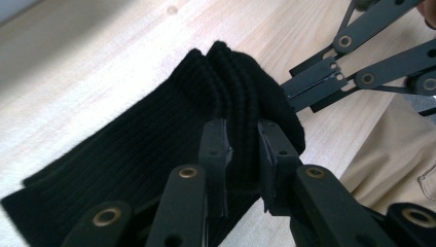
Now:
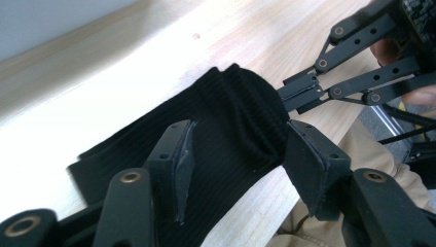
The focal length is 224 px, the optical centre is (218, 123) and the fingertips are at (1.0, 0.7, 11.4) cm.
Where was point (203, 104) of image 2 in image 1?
[184, 100]
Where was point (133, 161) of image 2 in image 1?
[104, 175]
